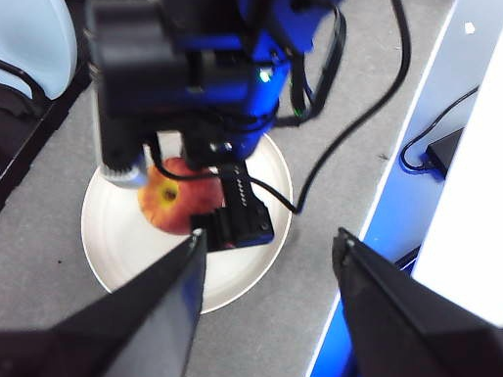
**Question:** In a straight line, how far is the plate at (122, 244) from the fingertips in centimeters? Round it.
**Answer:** 34

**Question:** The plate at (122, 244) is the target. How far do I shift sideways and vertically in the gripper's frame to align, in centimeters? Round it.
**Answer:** left 14; down 16

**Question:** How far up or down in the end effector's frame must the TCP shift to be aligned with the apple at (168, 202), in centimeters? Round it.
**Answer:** down 10

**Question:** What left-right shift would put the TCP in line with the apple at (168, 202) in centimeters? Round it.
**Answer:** left 9

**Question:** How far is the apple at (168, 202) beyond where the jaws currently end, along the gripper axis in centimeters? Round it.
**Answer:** 23

